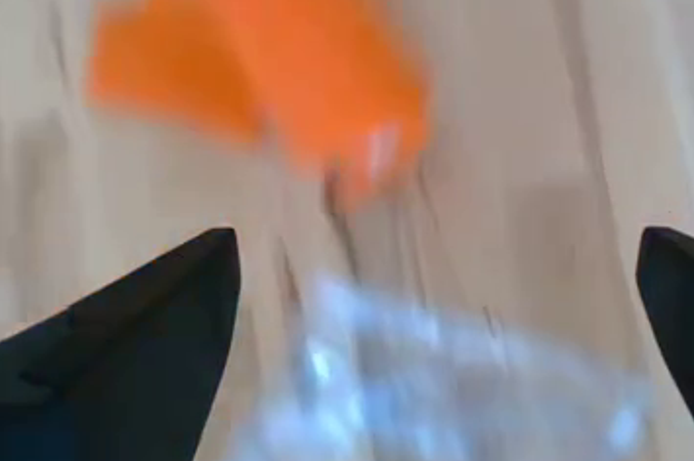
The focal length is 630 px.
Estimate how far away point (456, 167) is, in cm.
30.8
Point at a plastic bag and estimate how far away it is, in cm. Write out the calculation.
Position in the image: (436, 413)
Opposite edges: (274, 395), (646, 395)
Apparent span = 646 - 274 = 372 px
Real span ≈ 17.4 cm
Depth = focal length × real span / apparent span = 630 × 17.4 / 372 = 29.5 cm
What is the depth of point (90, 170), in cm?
33.8
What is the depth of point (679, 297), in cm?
9.4
